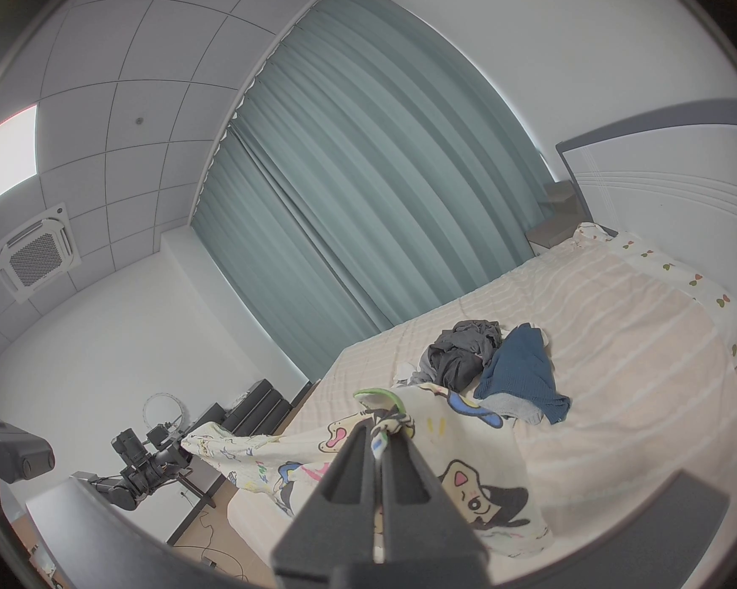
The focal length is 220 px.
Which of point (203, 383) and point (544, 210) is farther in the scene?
point (203, 383)

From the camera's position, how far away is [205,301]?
7.753 ft

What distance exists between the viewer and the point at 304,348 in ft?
8.606

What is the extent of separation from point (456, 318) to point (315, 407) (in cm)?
97.0

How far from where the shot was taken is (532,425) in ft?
1.214

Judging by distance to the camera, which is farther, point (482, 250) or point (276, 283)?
point (276, 283)

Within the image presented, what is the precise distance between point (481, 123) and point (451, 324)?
1.241m

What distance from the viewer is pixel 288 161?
1614 millimetres

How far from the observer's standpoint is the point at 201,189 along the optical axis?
7.144ft

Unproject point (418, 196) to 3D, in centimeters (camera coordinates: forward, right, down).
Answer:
(137.5, 33.5, -65.8)

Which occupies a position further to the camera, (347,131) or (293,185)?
(293,185)

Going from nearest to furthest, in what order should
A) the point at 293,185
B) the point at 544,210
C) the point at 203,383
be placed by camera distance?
the point at 544,210 → the point at 293,185 → the point at 203,383

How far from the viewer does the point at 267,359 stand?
2675 millimetres

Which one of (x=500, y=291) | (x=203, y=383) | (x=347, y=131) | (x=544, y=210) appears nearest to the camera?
(x=500, y=291)

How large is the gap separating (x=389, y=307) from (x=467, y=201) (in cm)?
102.0

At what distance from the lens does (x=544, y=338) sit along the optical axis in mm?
504

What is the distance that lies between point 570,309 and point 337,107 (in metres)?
1.801

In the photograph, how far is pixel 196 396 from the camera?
203.5 cm

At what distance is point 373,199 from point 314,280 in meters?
0.947

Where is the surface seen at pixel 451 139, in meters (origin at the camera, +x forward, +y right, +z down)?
(1.153, 0.518, -0.980)

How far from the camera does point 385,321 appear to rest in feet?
6.347

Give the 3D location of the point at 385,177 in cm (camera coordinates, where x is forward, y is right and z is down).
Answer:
(140.0, 11.5, -80.9)

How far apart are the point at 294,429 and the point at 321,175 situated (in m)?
1.781
